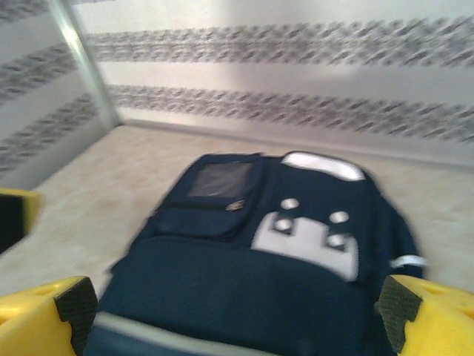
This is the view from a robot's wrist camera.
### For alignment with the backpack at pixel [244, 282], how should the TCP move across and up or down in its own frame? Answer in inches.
right by 0.3 inches; down by 5.5 inches

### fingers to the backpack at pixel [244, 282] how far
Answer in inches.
7.8 inches

